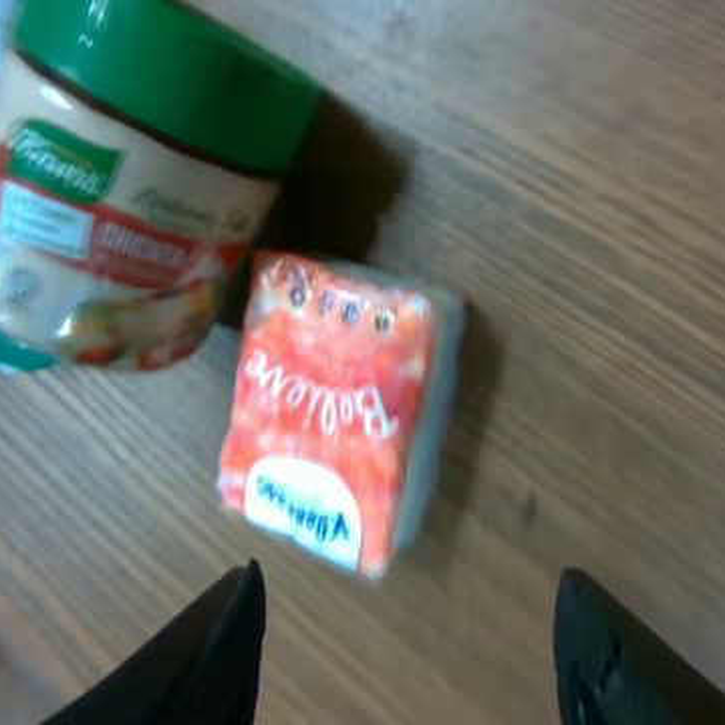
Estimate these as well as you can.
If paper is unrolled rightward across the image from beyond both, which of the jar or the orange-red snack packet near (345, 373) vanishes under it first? The jar.
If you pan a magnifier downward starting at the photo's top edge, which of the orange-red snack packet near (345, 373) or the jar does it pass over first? The jar.
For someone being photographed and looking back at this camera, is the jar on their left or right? Right.
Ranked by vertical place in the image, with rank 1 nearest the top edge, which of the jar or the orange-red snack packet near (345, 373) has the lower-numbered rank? The jar.
